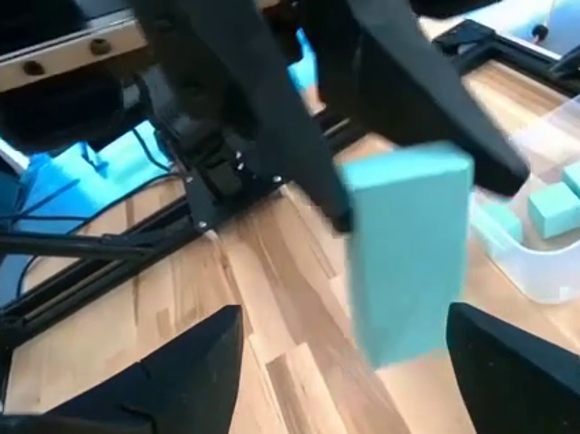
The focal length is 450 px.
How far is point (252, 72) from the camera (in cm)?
11.1
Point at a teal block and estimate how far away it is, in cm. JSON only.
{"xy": [411, 183], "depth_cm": 10.9}
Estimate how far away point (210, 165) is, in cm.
51.3
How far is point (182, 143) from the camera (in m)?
0.481
